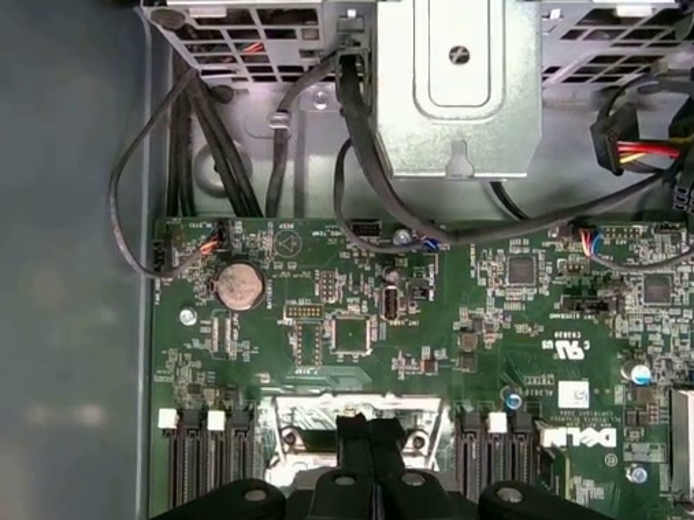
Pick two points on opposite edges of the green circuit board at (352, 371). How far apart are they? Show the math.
Physical size: about 22.9 cm
Opposite edges: (152, 362), (675, 387)
Size in the image = sqrt((675 - 152)^2 + (387 - 362)^2) = 524 px
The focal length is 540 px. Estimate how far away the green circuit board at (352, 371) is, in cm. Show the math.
Depth = focal length * physical size / size in the image = 540 * 22.9 / 524 = 23.6 cm
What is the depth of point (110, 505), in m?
0.205
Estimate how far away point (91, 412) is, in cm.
18.9
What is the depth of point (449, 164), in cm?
15.8
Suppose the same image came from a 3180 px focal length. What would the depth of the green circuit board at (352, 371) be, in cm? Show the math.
Depth = focal length * physical size / size in the image = 3180 * 22.9 / 524 = 139.0 cm
